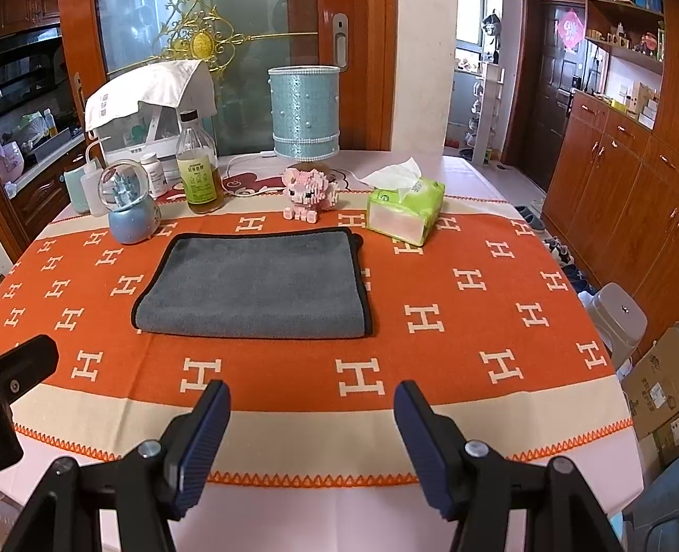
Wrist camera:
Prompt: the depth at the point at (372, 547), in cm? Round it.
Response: about 20 centimetres

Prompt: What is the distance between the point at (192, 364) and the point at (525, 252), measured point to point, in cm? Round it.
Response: about 56 centimetres

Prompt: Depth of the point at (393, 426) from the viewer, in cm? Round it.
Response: about 29 centimetres

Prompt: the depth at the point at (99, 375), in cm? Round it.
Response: about 30 centimetres

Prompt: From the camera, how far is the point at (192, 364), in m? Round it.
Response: about 0.33 metres

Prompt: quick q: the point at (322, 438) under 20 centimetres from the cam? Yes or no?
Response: no

